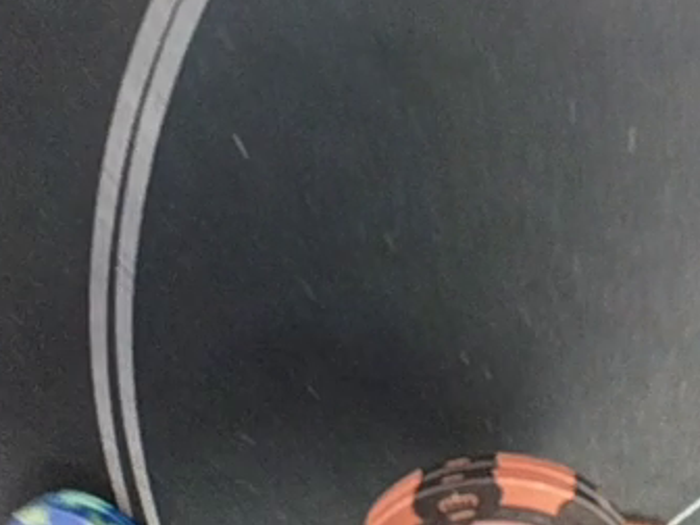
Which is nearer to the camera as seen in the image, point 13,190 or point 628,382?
point 628,382

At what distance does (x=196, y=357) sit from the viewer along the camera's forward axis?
13.3 cm

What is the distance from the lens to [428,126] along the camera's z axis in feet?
0.382

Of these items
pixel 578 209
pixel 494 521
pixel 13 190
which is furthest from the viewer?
pixel 13 190

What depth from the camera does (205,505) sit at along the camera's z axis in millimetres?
138

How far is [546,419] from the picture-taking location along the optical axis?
0.392 feet

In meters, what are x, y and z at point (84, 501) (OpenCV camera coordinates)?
(-0.060, 0.052, 0.142)

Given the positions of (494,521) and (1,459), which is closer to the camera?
(494,521)

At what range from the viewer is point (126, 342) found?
0.446 ft

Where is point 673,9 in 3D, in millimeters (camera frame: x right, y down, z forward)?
(54, -43, 104)

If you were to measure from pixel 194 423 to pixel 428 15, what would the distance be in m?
0.088

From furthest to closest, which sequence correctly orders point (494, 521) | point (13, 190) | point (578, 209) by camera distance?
point (13, 190) → point (578, 209) → point (494, 521)

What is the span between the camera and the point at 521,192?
114 millimetres

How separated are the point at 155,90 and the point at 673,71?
9.4 cm

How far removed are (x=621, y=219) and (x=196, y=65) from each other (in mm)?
81

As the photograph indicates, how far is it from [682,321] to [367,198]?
0.059 meters

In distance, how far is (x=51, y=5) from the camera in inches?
5.12

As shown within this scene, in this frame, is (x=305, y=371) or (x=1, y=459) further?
(x=1, y=459)

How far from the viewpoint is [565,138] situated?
0.111 m

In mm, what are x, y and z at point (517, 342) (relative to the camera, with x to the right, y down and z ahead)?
(29, 14, 119)

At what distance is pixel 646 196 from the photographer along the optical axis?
11.0 cm

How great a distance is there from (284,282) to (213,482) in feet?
0.148
